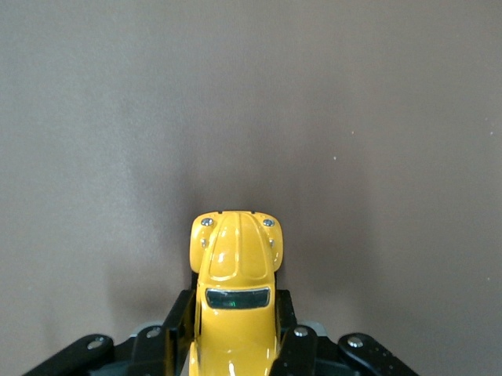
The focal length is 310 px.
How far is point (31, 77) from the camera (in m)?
0.152
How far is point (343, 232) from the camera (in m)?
0.179
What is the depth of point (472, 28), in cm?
18.8
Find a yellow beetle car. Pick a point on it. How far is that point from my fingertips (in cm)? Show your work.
Where the fingertips would meet: pixel (234, 306), depth ≈ 16.4 cm
Yellow beetle car: pixel (236, 246), depth ≈ 14.2 cm
Forward = object depth − fingertip depth = 14.2 − 16.4 = -2.2 cm
Right of the fingertips ≈ 0.2 cm
Down from the fingertips ≈ -3.7 cm
Straight-line distance = √(forward² + right² + down²) = √((-2.2)² + 0.2² + (-3.7)²) = 4.3 cm
